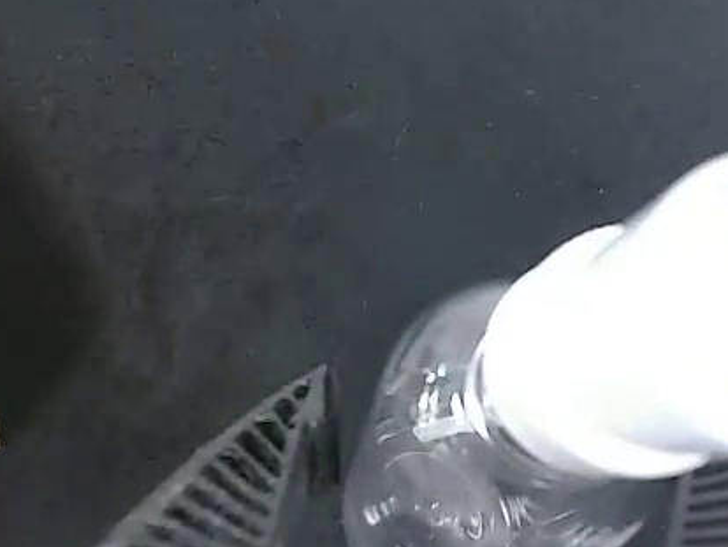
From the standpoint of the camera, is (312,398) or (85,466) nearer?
(312,398)

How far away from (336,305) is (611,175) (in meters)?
0.089

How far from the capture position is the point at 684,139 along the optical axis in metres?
0.233

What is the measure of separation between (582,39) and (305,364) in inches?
5.33

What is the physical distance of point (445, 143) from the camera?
224 mm

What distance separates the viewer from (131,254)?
20.0 cm

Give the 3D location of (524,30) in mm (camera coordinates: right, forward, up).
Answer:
(49, 244, 74)

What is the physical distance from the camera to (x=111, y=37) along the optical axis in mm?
227

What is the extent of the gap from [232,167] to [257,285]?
0.113 feet

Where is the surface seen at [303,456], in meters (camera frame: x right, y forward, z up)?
(-0.009, 0.116, -0.026)

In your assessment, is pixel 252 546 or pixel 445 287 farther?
pixel 445 287

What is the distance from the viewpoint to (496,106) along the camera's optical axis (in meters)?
0.231

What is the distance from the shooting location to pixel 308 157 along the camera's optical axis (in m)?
0.217

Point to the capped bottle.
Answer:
(438, 502)

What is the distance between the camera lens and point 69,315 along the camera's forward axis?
0.628 feet

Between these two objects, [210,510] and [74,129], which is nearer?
[210,510]

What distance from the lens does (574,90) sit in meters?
0.236

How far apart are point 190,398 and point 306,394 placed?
0.070m
